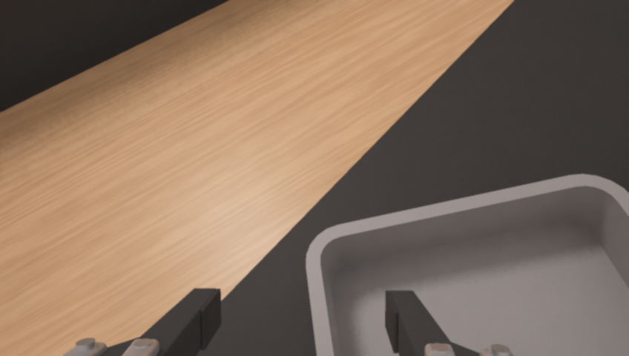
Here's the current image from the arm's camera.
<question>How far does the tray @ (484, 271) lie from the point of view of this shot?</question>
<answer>around 20.8cm</answer>
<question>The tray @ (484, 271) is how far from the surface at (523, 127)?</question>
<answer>around 10.7cm</answer>
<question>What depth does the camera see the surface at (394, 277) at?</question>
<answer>around 21.6cm</answer>
